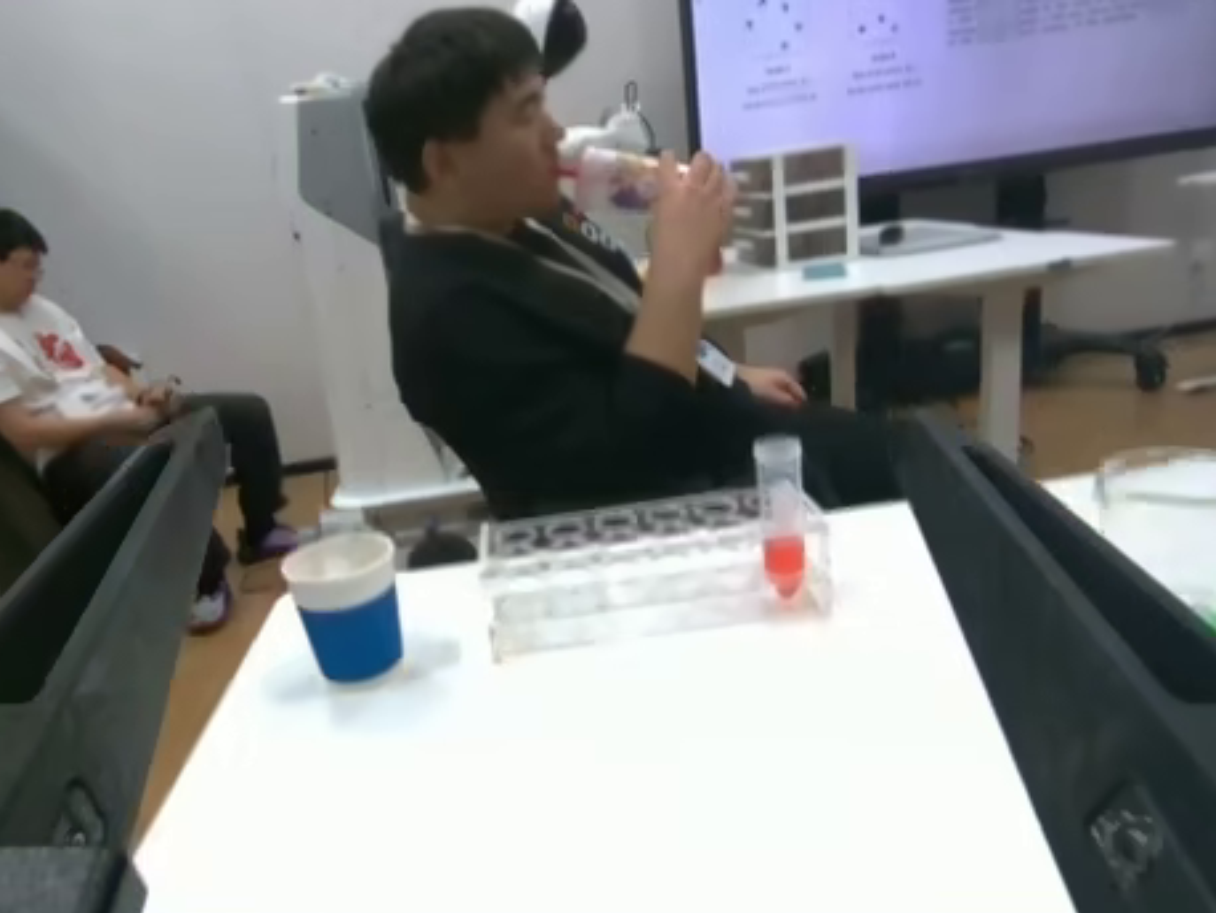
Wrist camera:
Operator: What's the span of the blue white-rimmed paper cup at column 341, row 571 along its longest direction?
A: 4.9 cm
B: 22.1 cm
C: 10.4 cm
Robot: C
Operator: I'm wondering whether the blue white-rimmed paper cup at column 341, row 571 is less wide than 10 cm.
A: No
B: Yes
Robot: B
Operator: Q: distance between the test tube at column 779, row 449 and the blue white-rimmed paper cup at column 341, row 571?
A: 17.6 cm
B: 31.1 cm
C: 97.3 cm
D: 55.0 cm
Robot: B
